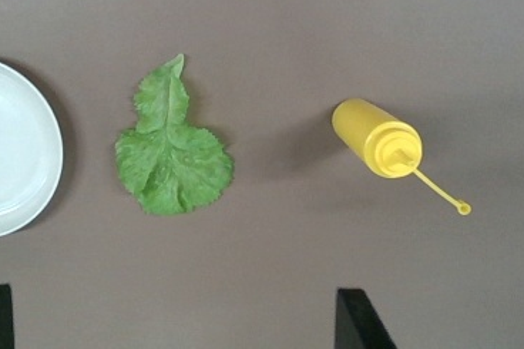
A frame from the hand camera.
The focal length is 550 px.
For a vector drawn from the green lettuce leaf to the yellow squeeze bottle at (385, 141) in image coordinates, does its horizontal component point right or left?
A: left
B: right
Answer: B
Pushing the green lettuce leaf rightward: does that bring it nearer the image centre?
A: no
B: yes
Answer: B
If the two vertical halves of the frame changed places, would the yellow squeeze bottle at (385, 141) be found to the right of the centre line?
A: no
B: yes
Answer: A
